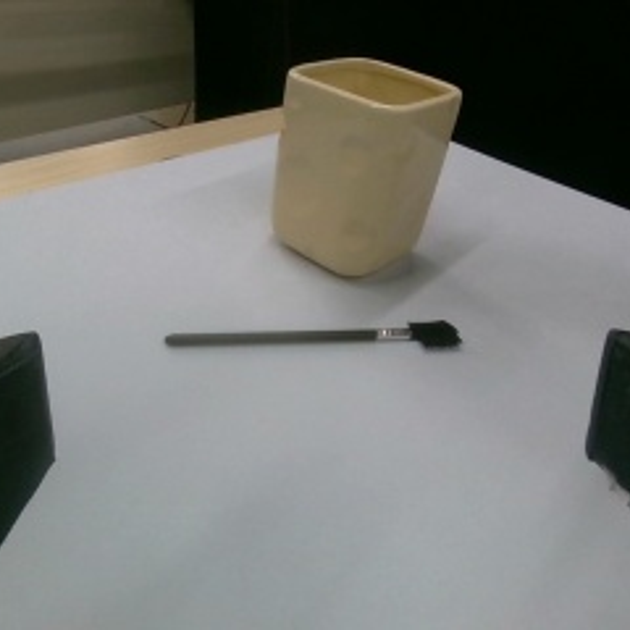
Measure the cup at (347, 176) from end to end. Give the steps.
Physical size ≈ 13.3 cm
Edges: (322, 263), (381, 64)
Size in the image = √((381 - 322)² + (263 - 64)²) = 208 px
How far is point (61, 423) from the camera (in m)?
0.243
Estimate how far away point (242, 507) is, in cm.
22.0
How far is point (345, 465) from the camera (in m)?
0.241
